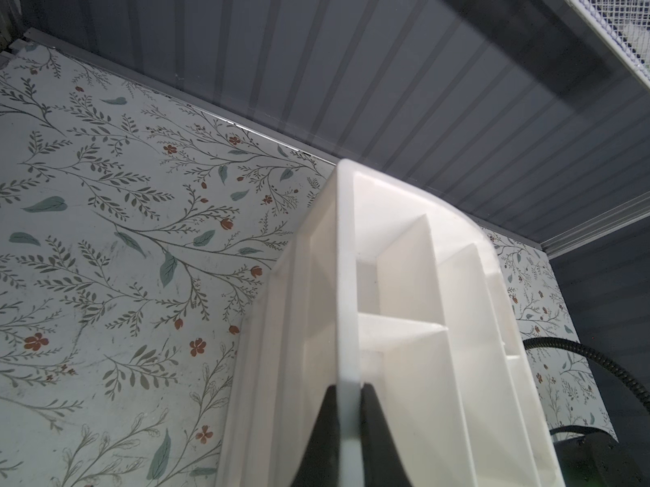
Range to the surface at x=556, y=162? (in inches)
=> 21.2
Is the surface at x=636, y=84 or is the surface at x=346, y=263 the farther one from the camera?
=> surface at x=636, y=84
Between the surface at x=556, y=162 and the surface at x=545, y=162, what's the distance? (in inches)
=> 0.9
